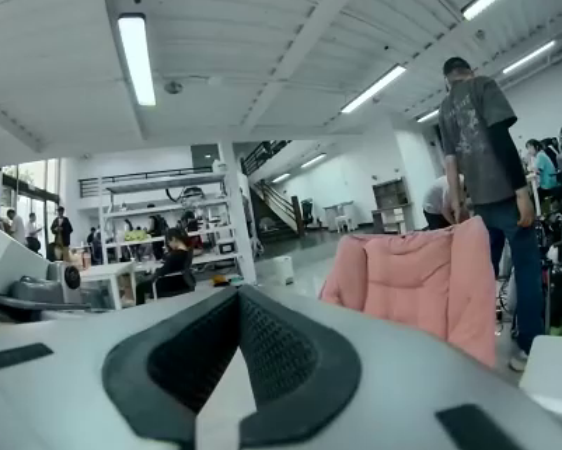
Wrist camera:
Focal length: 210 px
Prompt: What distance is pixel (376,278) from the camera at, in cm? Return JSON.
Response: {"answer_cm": 93.6}

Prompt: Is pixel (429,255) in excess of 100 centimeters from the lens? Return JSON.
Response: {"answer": false}

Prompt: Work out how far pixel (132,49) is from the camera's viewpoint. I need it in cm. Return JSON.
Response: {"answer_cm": 108.0}

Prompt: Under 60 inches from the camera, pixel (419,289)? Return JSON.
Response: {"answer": true}

